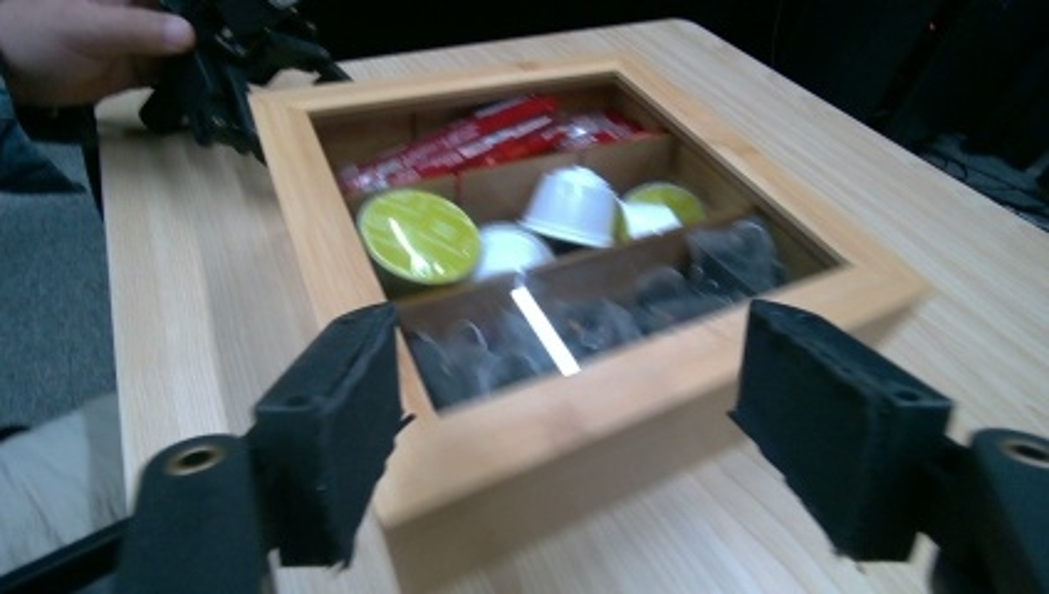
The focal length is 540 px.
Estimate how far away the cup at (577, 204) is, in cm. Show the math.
Real span ≈ 4.3 cm
Edge pixels: (532, 193), (616, 214)
Span in pixels = √((616 − 532)² + (214 − 193)²) = 87 px
Distance from the camera = focal length × real span ÷ span in pixels = 540 × 4.3 ÷ 87 = 26.7 cm
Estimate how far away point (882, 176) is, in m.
0.438
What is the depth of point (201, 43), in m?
0.309
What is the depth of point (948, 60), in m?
1.374
